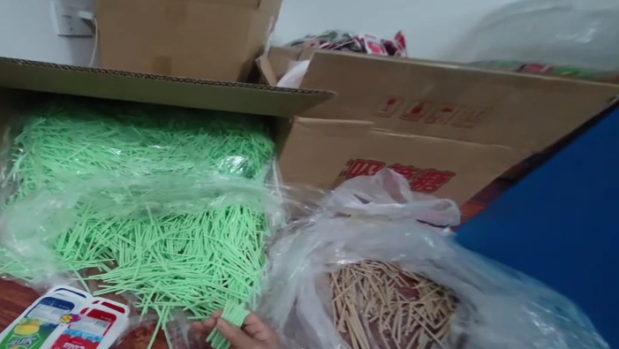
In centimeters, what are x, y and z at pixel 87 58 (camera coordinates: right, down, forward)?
(-64.3, -48.8, 77.9)

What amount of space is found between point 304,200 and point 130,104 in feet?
1.441

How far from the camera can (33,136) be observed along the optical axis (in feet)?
1.267

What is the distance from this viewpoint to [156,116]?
1.801 feet

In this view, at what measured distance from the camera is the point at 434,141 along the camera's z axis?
75.2 cm

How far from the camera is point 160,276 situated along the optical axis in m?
0.353

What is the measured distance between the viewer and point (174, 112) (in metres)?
0.568

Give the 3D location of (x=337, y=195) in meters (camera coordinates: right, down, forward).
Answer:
(0.045, 0.049, 0.535)

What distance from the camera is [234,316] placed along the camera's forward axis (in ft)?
0.963

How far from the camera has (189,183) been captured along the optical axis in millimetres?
486

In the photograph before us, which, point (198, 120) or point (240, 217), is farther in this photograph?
point (198, 120)

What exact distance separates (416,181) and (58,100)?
820 millimetres

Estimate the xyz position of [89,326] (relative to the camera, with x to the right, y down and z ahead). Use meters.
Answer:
(-0.261, 0.251, 0.242)

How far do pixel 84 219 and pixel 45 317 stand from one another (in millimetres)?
212

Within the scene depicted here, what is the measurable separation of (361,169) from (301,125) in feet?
0.904

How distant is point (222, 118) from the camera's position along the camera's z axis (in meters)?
0.610

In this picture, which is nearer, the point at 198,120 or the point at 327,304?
the point at 327,304

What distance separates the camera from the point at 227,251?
1.516 ft

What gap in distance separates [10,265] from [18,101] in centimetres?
38.7

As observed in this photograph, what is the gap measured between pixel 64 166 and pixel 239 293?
0.427 m
